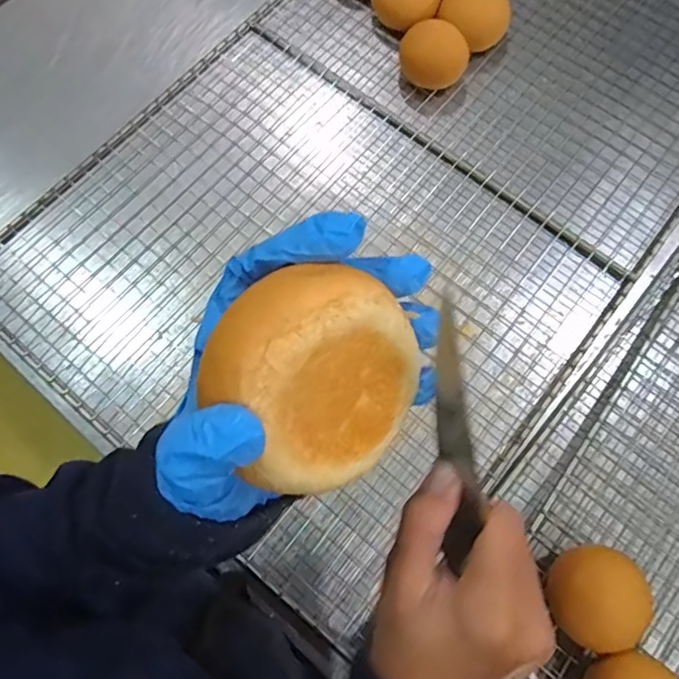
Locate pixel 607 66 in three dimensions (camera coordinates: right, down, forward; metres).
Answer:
(0.316, -0.322, 0.620)

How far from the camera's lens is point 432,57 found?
23.44 inches

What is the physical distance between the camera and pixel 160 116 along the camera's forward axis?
0.61 meters

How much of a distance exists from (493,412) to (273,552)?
236 mm

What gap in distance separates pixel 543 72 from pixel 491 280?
10.82 inches

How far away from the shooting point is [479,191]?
57.3cm

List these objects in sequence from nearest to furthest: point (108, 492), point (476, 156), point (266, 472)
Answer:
point (266, 472) < point (108, 492) < point (476, 156)

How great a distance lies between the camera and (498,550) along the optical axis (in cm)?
21.4

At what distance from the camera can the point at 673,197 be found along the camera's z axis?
56.8 centimetres

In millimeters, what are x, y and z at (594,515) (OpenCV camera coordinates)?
(228, 157, 486)

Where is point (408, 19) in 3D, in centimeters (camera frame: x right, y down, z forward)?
(8.2, -37.7, 62.0)

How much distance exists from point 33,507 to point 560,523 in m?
0.40

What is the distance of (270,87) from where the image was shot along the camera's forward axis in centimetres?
62.0

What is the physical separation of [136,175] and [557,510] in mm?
542

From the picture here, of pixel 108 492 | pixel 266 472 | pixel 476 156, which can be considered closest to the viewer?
pixel 266 472

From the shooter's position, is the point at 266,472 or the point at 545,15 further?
the point at 545,15

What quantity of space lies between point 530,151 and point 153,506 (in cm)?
54.0

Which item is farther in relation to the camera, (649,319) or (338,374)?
(649,319)

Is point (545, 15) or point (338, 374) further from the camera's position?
point (545, 15)

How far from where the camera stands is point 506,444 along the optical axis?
0.50 m

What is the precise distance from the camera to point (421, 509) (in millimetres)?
226

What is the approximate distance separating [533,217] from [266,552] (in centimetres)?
42.0

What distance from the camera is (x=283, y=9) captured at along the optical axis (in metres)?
0.65
